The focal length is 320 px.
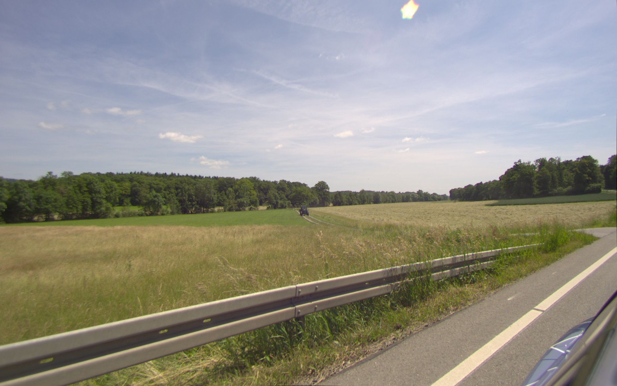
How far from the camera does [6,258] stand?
870 inches

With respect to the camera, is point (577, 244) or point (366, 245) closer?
point (577, 244)

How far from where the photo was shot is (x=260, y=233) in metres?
33.3

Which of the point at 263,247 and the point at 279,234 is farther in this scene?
the point at 279,234

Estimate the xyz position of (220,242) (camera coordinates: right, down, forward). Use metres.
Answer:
(-6.89, 4.22, 26.30)

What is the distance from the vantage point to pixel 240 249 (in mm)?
23685

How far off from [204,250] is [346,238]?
39.1 ft

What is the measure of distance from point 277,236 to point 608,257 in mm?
24139

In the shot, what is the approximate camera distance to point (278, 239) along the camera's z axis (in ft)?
88.2

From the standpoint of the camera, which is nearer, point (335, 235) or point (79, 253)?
point (79, 253)

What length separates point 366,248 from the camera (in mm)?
20684

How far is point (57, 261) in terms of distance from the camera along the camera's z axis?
20.4 meters

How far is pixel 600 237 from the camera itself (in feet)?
33.3

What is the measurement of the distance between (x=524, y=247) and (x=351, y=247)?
1459 cm

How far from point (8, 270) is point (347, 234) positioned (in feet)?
78.7

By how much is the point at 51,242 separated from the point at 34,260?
1370cm

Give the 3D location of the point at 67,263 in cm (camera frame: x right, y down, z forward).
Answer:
(-1382, 415, 1859)

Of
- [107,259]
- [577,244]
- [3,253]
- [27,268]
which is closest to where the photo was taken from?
[577,244]

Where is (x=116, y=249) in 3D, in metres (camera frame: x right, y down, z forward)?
(-15.31, 4.68, 26.02)

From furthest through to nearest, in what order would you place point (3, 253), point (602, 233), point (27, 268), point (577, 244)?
1. point (3, 253)
2. point (27, 268)
3. point (602, 233)
4. point (577, 244)

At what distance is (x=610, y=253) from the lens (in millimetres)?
7598

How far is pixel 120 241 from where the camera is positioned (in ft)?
96.6

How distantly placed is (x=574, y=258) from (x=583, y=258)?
202mm
